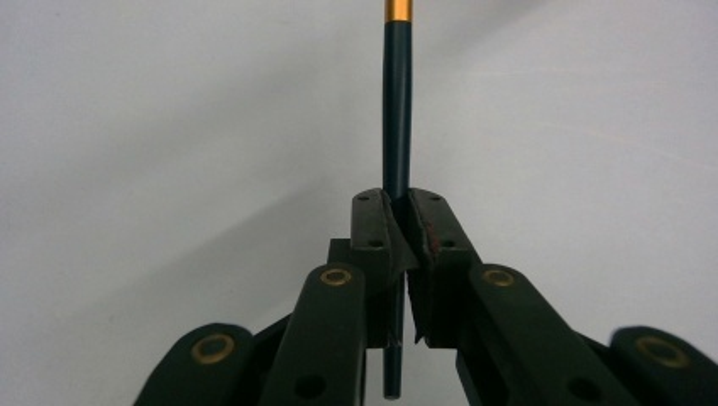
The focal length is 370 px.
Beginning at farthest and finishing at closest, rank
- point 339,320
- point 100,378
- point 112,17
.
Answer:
1. point 112,17
2. point 100,378
3. point 339,320

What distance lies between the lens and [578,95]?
16.5 centimetres

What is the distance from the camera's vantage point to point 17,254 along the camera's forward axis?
12.5 cm

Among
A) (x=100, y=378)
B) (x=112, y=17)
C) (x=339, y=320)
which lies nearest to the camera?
(x=339, y=320)

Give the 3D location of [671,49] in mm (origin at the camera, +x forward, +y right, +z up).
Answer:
(175, 150, 74)

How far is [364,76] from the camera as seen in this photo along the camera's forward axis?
0.500 ft

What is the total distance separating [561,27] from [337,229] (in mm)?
139

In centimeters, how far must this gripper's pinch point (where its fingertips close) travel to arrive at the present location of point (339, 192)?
3.7

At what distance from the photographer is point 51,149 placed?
0.131 meters

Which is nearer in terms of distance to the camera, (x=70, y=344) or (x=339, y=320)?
(x=339, y=320)

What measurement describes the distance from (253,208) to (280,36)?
0.072m

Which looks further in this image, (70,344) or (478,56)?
(478,56)

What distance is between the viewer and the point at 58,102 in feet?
0.440

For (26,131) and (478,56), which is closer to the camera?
(26,131)

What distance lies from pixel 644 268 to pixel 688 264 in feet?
0.072

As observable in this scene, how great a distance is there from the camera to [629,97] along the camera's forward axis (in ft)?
0.552

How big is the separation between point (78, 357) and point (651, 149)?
9.56 inches

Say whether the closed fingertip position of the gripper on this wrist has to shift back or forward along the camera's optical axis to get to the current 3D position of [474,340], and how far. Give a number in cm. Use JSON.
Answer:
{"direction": "back", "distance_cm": 4.5}

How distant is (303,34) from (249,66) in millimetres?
26

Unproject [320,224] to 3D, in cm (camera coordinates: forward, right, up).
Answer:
(14.0, -1.5, -0.8)

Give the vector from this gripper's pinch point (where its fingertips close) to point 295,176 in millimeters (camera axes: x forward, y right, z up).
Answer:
(28, -34, 18)

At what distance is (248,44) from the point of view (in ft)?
0.484

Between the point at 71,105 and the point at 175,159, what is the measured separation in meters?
0.042

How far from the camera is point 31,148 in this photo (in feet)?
0.428

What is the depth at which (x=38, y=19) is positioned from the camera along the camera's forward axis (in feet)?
0.453

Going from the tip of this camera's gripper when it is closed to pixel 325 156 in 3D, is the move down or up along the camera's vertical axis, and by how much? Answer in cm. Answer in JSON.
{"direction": "up", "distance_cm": 2.6}

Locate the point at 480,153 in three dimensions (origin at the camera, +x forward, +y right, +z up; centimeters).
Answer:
(15.4, 5.0, 2.1)
